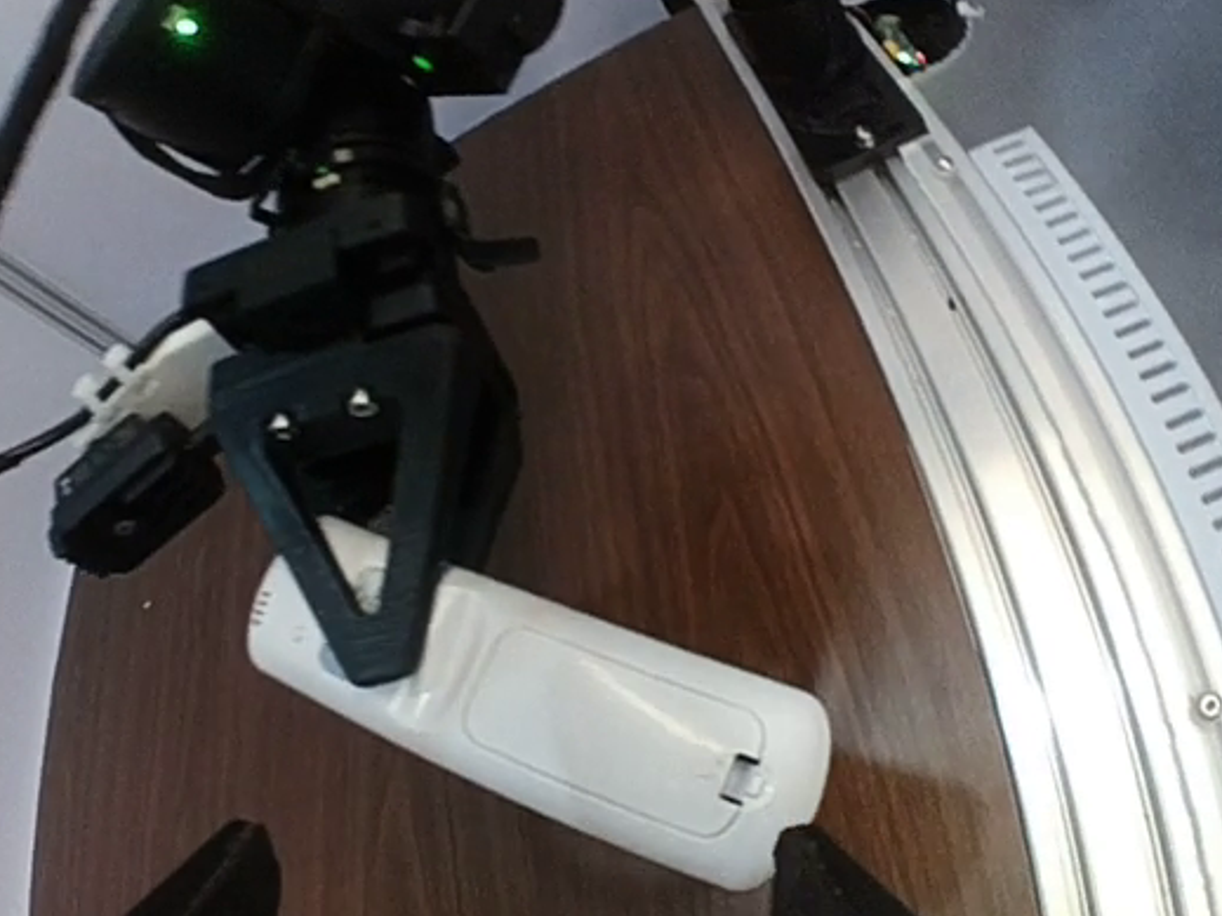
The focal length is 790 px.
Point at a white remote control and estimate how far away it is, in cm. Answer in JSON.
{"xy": [674, 754], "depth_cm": 14.7}
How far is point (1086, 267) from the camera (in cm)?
27.5
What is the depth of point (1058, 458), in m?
0.256
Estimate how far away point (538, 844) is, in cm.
31.2
